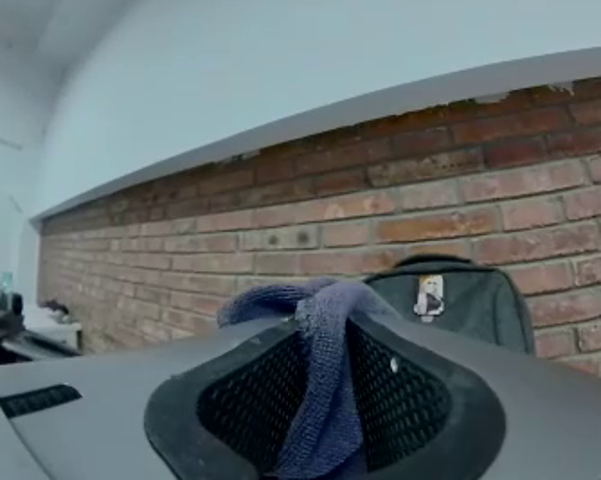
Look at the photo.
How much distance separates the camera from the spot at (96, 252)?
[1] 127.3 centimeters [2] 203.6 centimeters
1
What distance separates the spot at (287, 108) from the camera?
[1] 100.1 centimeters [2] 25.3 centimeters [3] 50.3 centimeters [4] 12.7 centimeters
3
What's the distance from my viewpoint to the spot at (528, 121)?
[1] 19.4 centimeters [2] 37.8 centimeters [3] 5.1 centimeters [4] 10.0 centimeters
2
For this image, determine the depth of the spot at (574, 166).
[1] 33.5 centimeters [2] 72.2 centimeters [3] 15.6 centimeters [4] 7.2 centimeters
1
